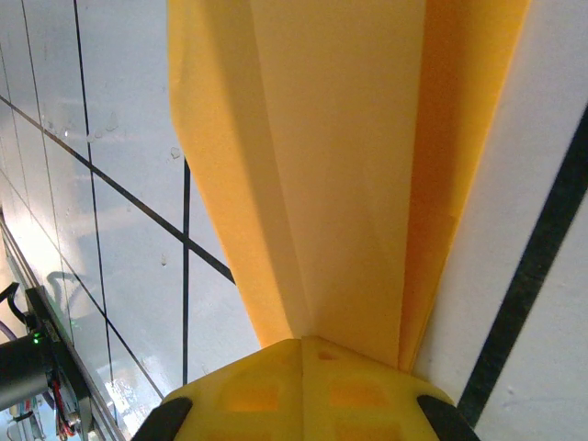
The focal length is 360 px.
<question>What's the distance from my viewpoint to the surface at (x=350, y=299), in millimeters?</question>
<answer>About 80 millimeters from the camera.</answer>
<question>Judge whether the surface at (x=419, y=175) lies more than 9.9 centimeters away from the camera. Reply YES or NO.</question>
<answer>NO</answer>
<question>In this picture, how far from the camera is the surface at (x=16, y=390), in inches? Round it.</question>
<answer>Roughly 13 inches.</answer>
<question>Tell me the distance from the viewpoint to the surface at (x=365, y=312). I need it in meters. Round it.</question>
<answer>That's 0.08 meters.</answer>
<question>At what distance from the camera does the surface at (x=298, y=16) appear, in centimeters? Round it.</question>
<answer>Looks like 7 centimeters.</answer>
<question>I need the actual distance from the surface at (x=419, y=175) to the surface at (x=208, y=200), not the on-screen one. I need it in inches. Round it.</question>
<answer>Around 3 inches, point to point.</answer>
